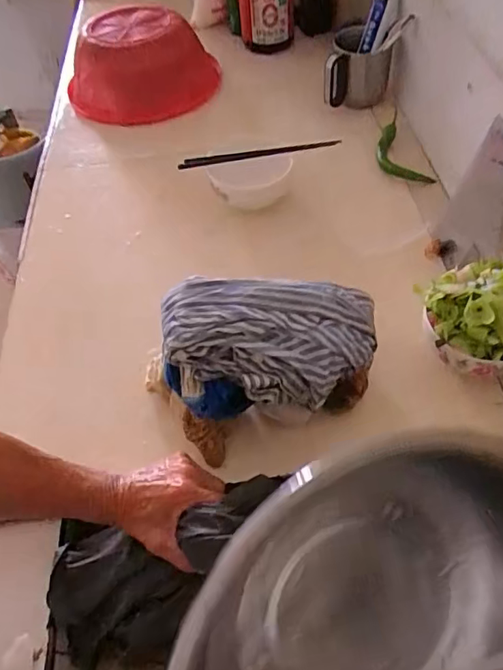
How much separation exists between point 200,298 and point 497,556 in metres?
0.352

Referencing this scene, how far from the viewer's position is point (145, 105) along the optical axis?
43.17 inches

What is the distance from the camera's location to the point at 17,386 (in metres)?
0.974

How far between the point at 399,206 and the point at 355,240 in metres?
0.084

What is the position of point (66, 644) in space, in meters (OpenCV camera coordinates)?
(-0.171, 0.286, 0.475)

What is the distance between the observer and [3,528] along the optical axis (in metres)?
0.549

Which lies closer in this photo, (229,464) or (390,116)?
(229,464)

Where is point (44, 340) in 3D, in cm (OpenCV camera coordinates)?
(-37.7, 1.0, 94.0)

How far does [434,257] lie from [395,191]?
0.159 metres

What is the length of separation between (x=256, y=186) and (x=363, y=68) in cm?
34.7

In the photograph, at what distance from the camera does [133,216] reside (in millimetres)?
796

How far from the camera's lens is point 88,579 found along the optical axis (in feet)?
1.610

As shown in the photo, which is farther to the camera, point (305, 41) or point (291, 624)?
point (305, 41)

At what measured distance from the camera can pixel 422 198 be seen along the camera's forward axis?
0.790 m

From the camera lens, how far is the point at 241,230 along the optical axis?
30.93 inches

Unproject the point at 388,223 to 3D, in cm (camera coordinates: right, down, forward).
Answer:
(21.9, -17.9, 80.6)

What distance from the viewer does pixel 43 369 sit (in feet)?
3.158

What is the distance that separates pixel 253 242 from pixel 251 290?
0.340 metres

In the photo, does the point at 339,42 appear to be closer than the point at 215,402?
No

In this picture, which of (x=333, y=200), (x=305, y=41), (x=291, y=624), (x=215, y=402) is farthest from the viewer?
(x=305, y=41)

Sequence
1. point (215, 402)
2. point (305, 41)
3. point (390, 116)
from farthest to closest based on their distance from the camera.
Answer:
point (305, 41), point (390, 116), point (215, 402)

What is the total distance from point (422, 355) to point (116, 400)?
2.039ft

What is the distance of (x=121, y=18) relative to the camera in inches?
38.89
